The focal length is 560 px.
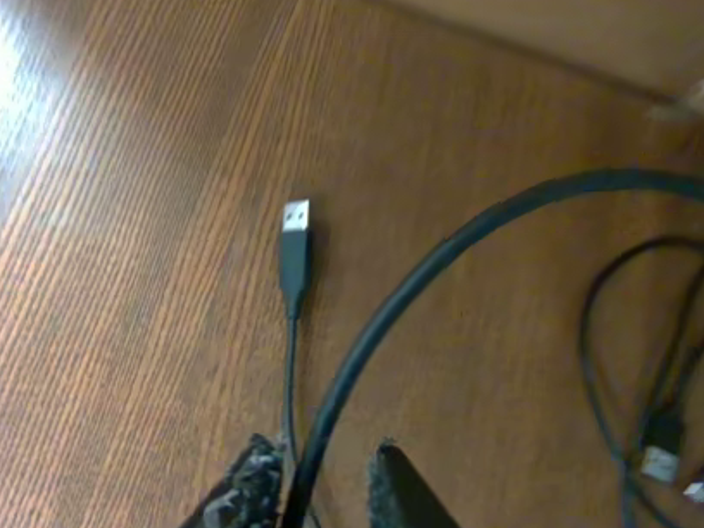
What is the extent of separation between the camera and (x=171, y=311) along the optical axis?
231mm

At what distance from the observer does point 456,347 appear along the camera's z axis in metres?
0.252

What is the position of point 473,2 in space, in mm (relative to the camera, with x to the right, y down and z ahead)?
(58, -124, 270)

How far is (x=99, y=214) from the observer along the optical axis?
233 millimetres

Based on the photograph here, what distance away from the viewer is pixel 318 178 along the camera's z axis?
256 mm

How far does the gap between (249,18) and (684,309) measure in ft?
0.835

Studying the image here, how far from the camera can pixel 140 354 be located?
0.225 m

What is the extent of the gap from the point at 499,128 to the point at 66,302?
0.213m

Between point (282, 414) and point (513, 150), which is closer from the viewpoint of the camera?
point (282, 414)

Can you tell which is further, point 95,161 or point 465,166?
point 465,166

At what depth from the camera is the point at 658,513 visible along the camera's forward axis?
25.5cm

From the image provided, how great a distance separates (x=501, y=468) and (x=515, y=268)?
3.57 inches

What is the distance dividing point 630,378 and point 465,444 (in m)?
0.089

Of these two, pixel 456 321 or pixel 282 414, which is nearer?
pixel 282 414

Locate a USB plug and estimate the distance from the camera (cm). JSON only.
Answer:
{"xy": [297, 225], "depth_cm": 23.7}

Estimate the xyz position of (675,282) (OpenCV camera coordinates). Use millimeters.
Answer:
(161, 9, 282)

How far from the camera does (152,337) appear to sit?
228 mm

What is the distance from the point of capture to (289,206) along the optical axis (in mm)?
244
